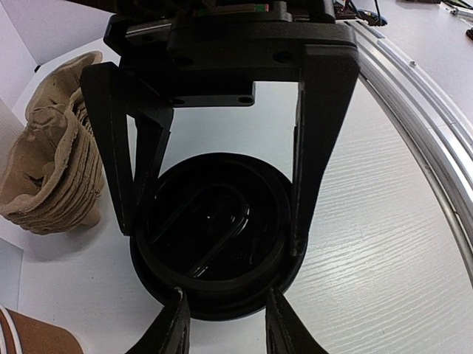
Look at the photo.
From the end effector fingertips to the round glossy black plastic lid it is 3 centimeters.
